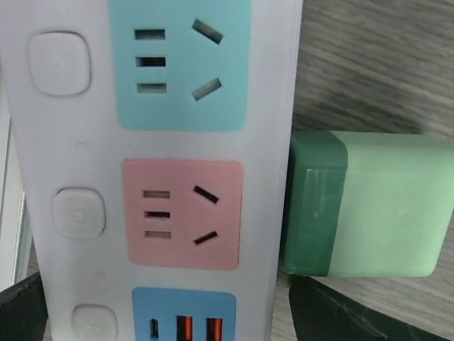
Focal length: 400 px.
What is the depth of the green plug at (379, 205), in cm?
10.8
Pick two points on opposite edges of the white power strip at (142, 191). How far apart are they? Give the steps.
Physical span ≈ 7.6 cm
Endpoints: (25, 191), (284, 191)
Apparent span = 284 - 25 = 259 px
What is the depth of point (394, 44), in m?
0.116
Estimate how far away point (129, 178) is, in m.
0.113
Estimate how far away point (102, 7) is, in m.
0.095
